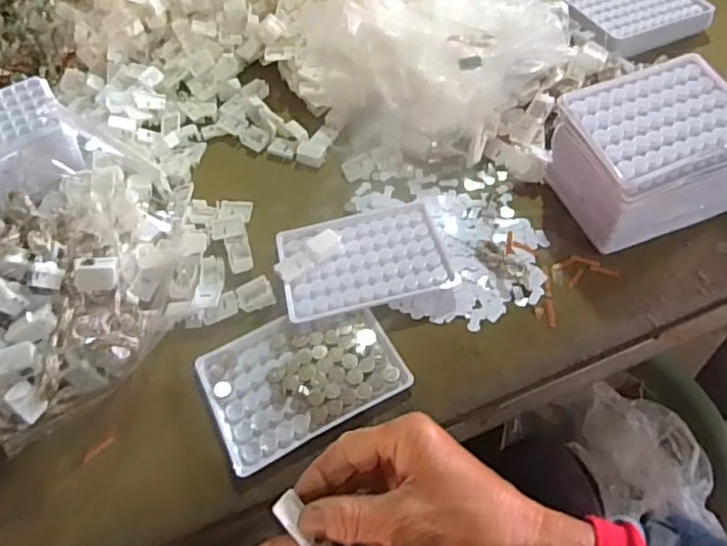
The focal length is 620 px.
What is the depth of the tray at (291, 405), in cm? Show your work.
Opposite edges: (214, 425), (385, 332)
Real size ≈ 13.7 cm
Apparent size = √((385 − 214)² + (425 − 332)²) = 195 px
Depth = focal length × real size ÷ apparent size = 620 × 13.7 ÷ 195 = 43.6 cm
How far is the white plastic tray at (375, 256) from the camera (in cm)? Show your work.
Opposite edges: (281, 279), (441, 242)
Real size ≈ 13.0 cm
Apparent size = √((441 − 281)² + (279 − 242)²) = 164 px
Depth = focal length × real size ÷ apparent size = 620 × 13.0 ÷ 164 = 49.1 cm
